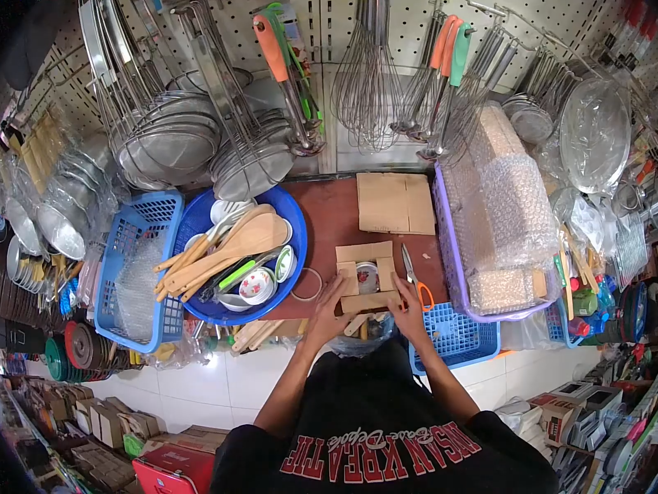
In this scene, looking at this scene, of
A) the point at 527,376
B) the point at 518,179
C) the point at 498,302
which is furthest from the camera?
the point at 527,376

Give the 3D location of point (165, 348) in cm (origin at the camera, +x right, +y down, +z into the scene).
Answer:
(-68.6, 41.4, 82.9)

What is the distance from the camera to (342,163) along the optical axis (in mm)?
757

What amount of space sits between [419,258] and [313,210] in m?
0.318

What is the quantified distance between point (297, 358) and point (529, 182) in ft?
1.794

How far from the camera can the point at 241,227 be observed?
561mm

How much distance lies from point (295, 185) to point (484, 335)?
3.333ft

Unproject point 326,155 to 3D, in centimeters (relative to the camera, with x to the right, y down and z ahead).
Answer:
(-0.8, -24.2, 64.8)

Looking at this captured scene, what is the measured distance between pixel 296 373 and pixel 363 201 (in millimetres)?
447

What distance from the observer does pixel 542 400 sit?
98.3 cm

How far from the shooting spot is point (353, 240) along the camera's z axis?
65.9cm

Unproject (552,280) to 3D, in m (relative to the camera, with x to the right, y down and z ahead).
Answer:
(0.575, 0.087, 0.460)

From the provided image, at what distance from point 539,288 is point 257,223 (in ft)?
2.339

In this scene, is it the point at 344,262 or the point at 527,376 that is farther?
the point at 527,376

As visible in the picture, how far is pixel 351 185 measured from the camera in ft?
2.361

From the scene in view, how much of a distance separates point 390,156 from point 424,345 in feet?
1.795

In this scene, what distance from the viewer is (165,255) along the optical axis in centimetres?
52.0

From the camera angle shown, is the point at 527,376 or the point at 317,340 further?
the point at 527,376

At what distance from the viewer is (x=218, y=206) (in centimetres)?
61.2

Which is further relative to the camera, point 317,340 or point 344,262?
point 344,262

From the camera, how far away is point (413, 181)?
674 mm

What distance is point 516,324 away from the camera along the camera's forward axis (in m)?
0.851

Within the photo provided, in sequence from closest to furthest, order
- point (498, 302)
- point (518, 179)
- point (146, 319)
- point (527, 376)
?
point (518, 179)
point (498, 302)
point (146, 319)
point (527, 376)
